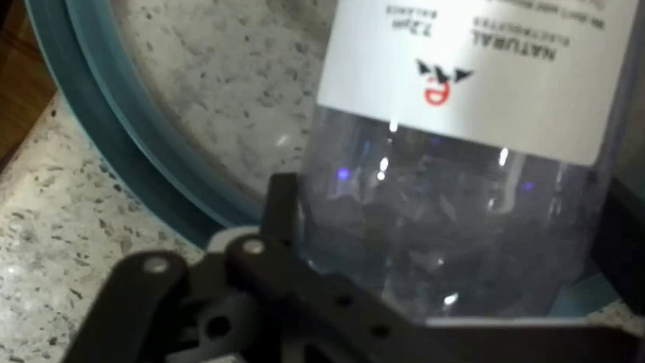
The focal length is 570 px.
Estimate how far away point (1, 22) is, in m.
0.964
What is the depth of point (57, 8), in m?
0.177
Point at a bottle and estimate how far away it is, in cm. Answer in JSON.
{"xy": [482, 22], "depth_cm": 12.0}
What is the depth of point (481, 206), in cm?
12.6
